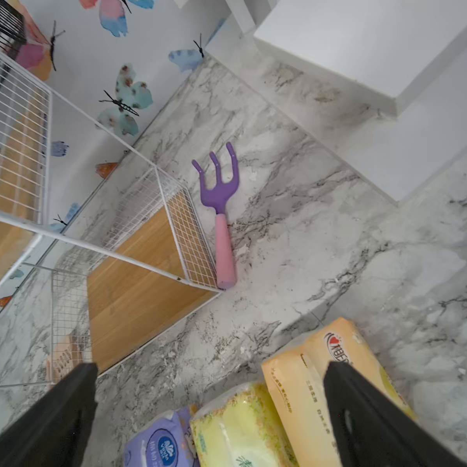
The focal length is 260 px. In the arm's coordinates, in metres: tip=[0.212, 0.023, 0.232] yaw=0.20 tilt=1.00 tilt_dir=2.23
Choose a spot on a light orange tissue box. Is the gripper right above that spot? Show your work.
Light orange tissue box: at (294, 368)
Going straight down, the gripper lands at: (333, 359)
Error right in the picture ~ -0.023 m
Error up in the picture ~ -0.006 m
Picture right, in the arm's axes = (cos(yaw), sin(yaw)) = (cos(0.20), sin(0.20)) = (0.980, 0.199)
Picture up, in the arm's axes = (-sin(yaw), cos(yaw)) = (-0.199, 0.980)
Move = error right * picture right + error up * picture up = -0.023 * (0.980, 0.199) + (-0.006) * (-0.199, 0.980) = (-0.021, -0.010) m
Goal = tip + move = (0.212, 0.023) + (-0.021, -0.010) = (0.191, 0.013) m
Length of the move = sqrt((-0.021)**2 + (-0.010)**2) = 0.023 m
Lined up (within 0.02 m)? 0.023 >= 0.02, so no
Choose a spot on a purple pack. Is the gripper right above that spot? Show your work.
Purple pack: at (162, 446)
Going straight down, the gripper lands at: (333, 359)
Error right in the picture ~ -0.179 m
Error up in the picture ~ -0.085 m
Picture right, in the arm's axes = (cos(yaw), sin(yaw)) = (cos(0.20), sin(0.20)) = (0.980, 0.199)
Picture up, in the arm's axes = (-sin(yaw), cos(yaw)) = (-0.199, 0.980)
Move = error right * picture right + error up * picture up = -0.179 * (0.980, 0.199) + (-0.085) * (-0.199, 0.980) = (-0.159, -0.119) m
Goal = tip + move = (0.212, 0.023) + (-0.159, -0.119) = (0.053, -0.096) m
Length of the move = sqrt((-0.159)**2 + (-0.119)**2) = 0.199 m
Lined up (within 0.02 m)? 0.199 >= 0.02, so no
